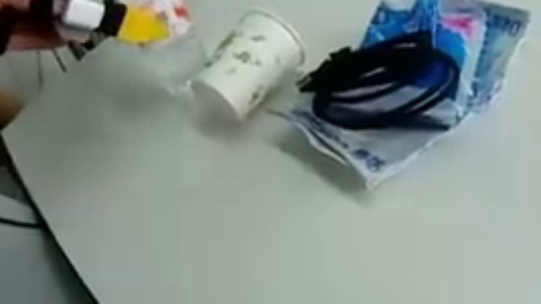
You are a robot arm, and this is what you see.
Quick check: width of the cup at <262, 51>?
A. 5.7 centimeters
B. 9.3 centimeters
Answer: A
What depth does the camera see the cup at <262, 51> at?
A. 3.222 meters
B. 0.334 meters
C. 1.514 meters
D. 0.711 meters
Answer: B
